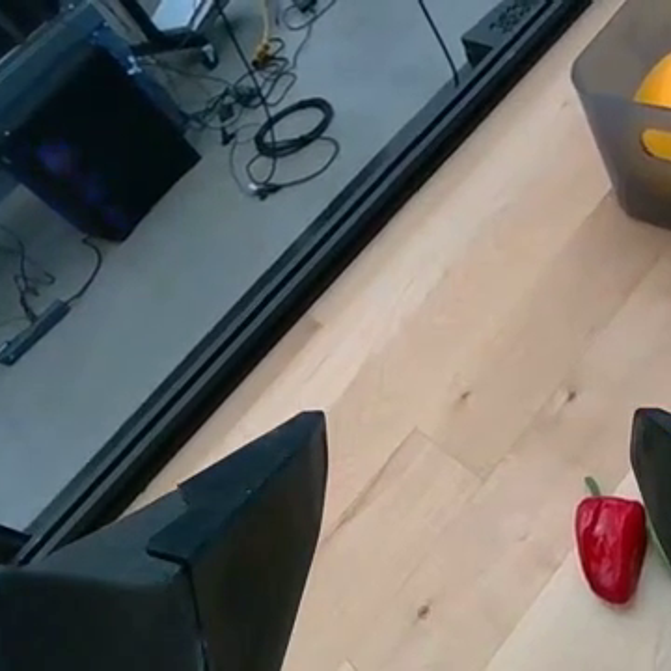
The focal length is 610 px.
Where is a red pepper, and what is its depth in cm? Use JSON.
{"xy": [610, 547], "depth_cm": 21.1}
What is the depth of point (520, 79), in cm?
40.9
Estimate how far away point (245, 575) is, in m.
0.07
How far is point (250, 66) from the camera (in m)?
2.42
